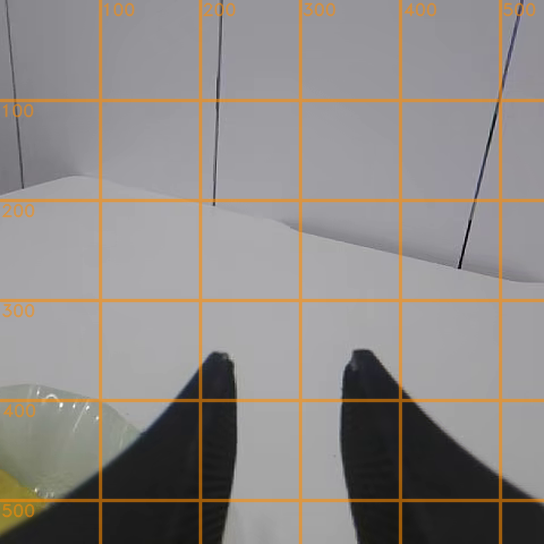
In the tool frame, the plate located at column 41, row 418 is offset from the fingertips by 6.2 inches left, 7.0 inches down and 7.5 inches forward.
